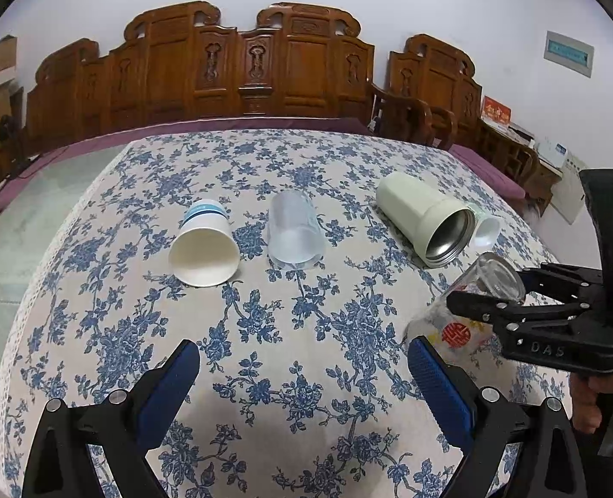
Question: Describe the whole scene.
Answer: A table covered with a white cloth printed with blue flowers has several cups and a pale tumbler lying on it. Black gripper jaws reach in from the bottom of the view, and another black gripper on the right is at a clear cup with a red mark. Behind the table are a carved wooden bench and chair against a white wall.

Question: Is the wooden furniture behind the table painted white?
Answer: No, it is brown wood.

Question: Not the pixel distance, the real one: how far is the point at (286, 49) from the blue floral tablecloth at (305, 180) in cm?
Answer: 105.4 cm

Question: Which sits closer to the camera, the point at (210, 55) or the blue floral tablecloth at (305, 180), in this frame?
Answer: The blue floral tablecloth at (305, 180)

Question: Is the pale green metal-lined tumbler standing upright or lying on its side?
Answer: Lying on its side

